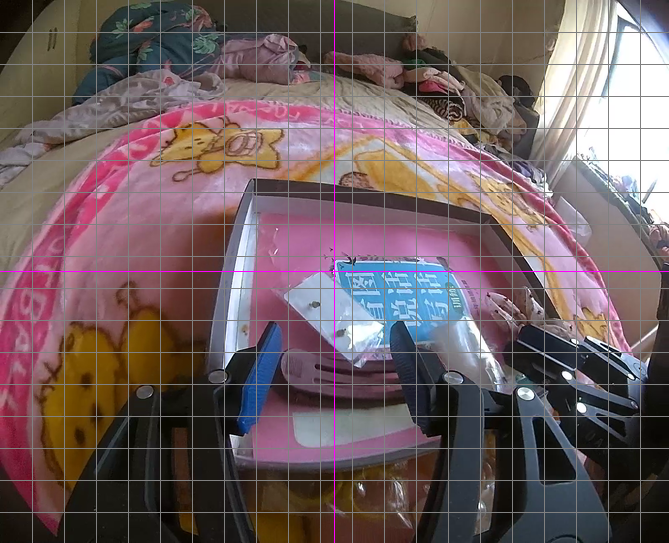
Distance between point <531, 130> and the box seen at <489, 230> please 173.2 centimeters
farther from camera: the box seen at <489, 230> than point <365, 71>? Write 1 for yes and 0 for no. 0
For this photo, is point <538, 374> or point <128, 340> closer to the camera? point <538, 374>
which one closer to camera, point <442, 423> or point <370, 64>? point <442, 423>
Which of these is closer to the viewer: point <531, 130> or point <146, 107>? point <146, 107>
